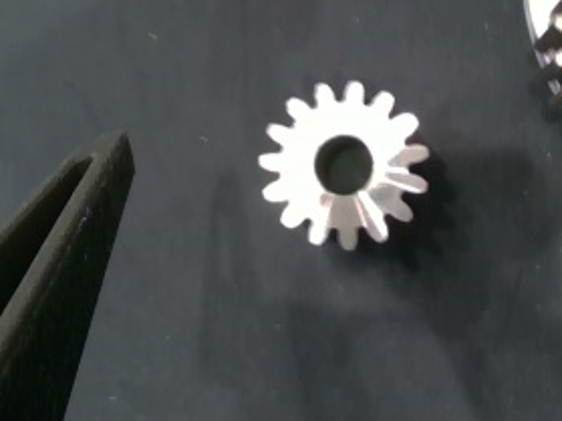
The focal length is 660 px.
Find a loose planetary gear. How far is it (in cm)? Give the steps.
Location: (341, 168)
Edges: (276, 173), (428, 156)
Span in pixels = sqrt((428 - 276)^2 + (173 - 156)^2) = 153 px
True span: about 3.9 cm
Depth = focal length * true span / span in pixels = 660 * 3.9 / 153 = 16.8 cm
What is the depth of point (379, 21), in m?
0.190
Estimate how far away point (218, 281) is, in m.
0.195
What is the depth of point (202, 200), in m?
0.195
